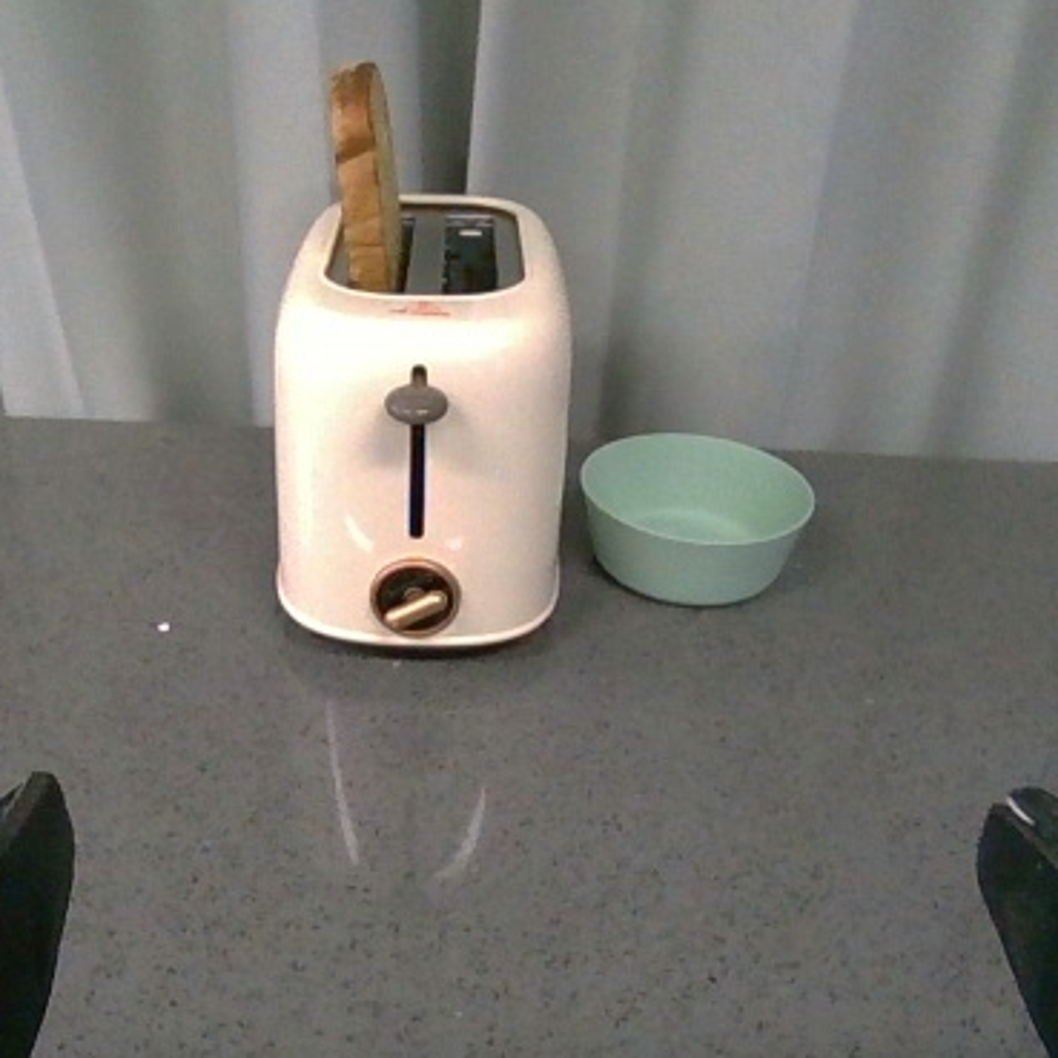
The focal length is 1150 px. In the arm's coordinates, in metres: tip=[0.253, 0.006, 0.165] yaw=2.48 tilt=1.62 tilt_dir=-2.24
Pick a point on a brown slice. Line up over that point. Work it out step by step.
Brown slice: pixel (354, 98)
Spot straight below the gripper: below the image
Gap right in the image ≈ -0.031 m
Gap up in the image ≈ 0.446 m
Image right, in the arm's axes = (cos(yaw), sin(yaw)) = (cos(2.48), sin(2.48)) = (-0.789, 0.614)
Image up, in the arm's axes = (-sin(yaw), cos(yaw)) = (-0.614, -0.789)
Move = gap right × image right + gap up × image up = -0.031 × (-0.789, 0.614) + 0.446 × (-0.614, -0.789) = (-0.249, -0.371) m
Goal = tip + move = (0.253, 0.006) + (-0.249, -0.371) = (0.004, -0.365) m
Distance to move = √((-0.249)² + (-0.371)²) = 0.447 m
Lined up already (within 0.02 m)? 0.447 ≥ 0.02, so no
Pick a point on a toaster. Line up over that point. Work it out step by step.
Toaster: pixel (425, 391)
Spot straight below the gripper: below the image
Gap right in the image ≈ 0.000 m
Gap up in the image ≈ 0.347 m
Image right, in the arm's axes = (cos(yaw), sin(yaw)) = (cos(2.48), sin(2.48)) = (-0.789, 0.614)
Image up, in the arm's axes = (-sin(yaw), cos(yaw)) = (-0.614, -0.789)
Move = gap right × image right + gap up × image up = 0.000 × (-0.789, 0.614) + 0.347 × (-0.614, -0.789) = (-0.213, -0.274) m
Goal = tip + move = (0.253, 0.006) + (-0.213, -0.274) = (0.040, -0.268) m
Distance to move = √((-0.213)² + (-0.274)²) = 0.347 m
Lined up already (within 0.02 m)? 0.347 ≥ 0.02, so no
